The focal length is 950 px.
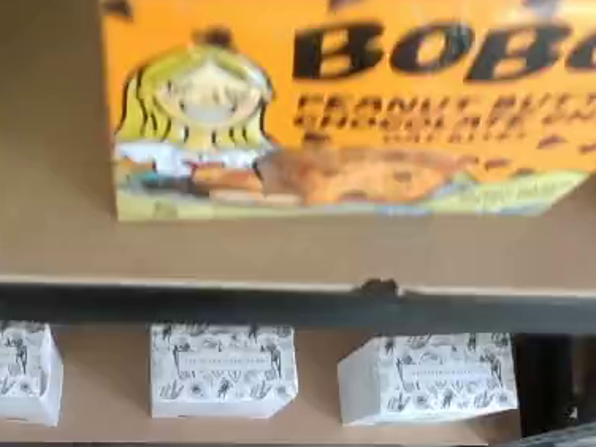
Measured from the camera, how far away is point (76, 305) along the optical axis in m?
0.356

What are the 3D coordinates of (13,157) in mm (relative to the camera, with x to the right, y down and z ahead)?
(-100, -23, 337)

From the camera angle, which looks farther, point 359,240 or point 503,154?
point 359,240

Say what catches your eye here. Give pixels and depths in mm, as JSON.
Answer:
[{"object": "orange box", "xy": [404, 94], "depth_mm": 249}, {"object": "tan shelf board", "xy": [57, 227], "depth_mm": 332}]

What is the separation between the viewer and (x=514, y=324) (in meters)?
0.396

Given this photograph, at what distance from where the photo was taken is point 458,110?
0.262 metres

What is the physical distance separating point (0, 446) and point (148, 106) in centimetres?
85.4

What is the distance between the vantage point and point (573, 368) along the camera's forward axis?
3.017 feet

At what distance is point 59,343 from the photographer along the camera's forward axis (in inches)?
38.60

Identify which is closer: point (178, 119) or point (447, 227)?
point (178, 119)

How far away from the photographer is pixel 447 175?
1.017 feet

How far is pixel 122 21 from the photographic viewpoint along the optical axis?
8.10 inches

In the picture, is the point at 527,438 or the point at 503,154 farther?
the point at 527,438

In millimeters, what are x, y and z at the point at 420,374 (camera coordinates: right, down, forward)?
(108, 133, 836)

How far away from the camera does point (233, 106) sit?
0.249 m

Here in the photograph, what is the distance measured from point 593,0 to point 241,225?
6.33 inches

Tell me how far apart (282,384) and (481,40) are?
0.617 m

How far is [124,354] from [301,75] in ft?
2.595
